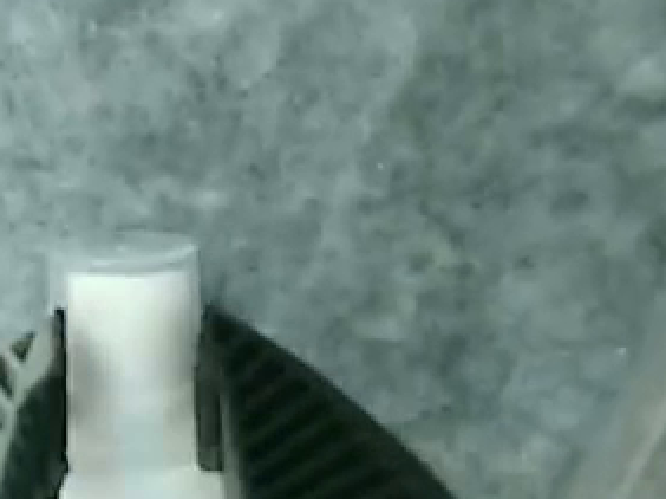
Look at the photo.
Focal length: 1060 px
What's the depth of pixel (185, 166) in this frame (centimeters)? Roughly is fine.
13 cm
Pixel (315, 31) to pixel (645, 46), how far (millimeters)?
39 mm
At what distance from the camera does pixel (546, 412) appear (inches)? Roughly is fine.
6 in
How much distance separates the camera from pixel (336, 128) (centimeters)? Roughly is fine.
13 cm
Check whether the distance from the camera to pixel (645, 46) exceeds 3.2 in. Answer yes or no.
yes
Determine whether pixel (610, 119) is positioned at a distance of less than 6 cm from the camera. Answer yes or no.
no
